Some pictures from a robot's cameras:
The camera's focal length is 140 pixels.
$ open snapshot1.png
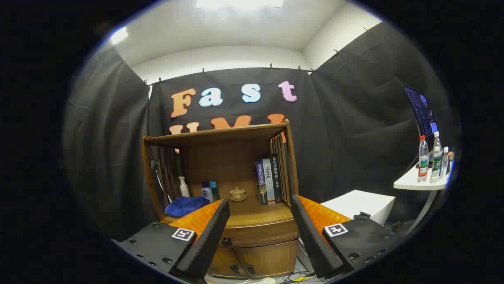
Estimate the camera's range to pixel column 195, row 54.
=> I'd estimate 1498mm.
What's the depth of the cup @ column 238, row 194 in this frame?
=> I'd estimate 682mm.
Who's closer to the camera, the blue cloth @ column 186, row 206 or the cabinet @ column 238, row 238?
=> The cabinet is the nearer one.
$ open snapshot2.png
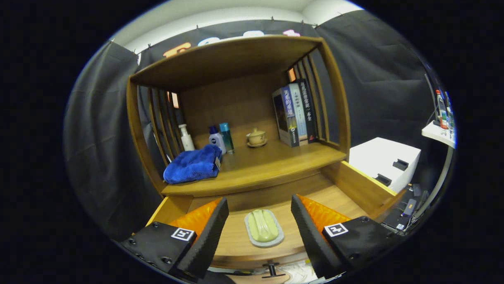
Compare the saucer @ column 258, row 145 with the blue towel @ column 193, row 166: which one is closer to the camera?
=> the blue towel
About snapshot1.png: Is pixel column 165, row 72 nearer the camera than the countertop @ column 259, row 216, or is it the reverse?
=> It looks like the countertop @ column 259, row 216 is nearer.
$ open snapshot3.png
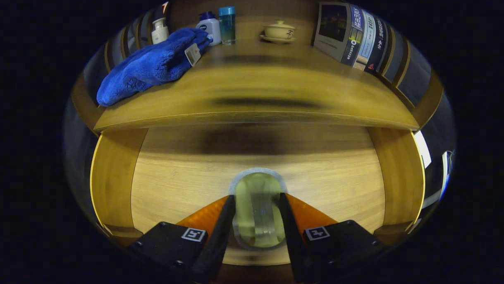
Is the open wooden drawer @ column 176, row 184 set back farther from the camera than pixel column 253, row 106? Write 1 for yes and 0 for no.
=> 1
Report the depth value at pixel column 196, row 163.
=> Its depth is about 202mm.
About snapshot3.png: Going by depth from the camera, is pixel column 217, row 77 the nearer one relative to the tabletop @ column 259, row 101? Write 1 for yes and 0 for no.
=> 0
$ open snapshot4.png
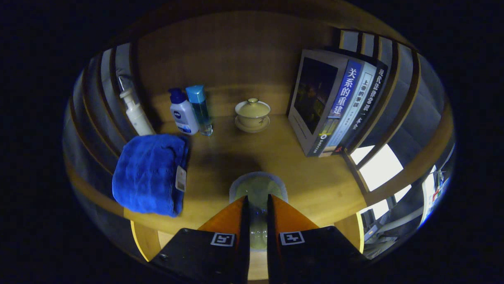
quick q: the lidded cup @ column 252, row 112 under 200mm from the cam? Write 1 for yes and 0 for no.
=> 0
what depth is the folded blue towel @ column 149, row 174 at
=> 186mm or so.
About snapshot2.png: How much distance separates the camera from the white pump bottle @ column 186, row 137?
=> About 540mm.
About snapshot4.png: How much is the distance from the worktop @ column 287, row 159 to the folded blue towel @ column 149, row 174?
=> Estimated: 288mm.
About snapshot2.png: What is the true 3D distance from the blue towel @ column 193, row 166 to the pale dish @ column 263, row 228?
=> Straight line: 260mm.
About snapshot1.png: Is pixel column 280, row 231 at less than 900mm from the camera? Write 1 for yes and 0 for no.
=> 1
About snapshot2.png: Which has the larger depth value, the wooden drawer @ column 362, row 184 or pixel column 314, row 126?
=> pixel column 314, row 126
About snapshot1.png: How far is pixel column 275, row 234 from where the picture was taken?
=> 398mm.
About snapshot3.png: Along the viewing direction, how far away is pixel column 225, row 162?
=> About 202mm from the camera.
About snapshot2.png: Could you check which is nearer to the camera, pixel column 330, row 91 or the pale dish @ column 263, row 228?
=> Closer: the pale dish @ column 263, row 228
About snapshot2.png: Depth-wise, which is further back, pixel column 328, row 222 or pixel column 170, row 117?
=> I think pixel column 170, row 117.
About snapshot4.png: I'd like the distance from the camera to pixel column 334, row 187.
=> 232mm or so.
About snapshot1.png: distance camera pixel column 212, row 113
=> It's roughly 1241mm from the lens.
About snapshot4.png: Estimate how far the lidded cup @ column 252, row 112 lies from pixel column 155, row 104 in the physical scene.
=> Approximately 319mm.
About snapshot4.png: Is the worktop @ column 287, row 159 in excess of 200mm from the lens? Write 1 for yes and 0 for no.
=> 1
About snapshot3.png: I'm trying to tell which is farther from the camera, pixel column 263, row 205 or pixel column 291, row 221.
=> Pixel column 263, row 205 is farther.
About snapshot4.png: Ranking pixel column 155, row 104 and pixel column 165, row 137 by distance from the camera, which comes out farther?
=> Pixel column 155, row 104 is more distant.
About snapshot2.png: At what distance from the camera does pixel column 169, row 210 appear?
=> It's roughly 281mm from the lens.
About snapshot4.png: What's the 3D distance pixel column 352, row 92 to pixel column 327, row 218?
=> Around 259mm.
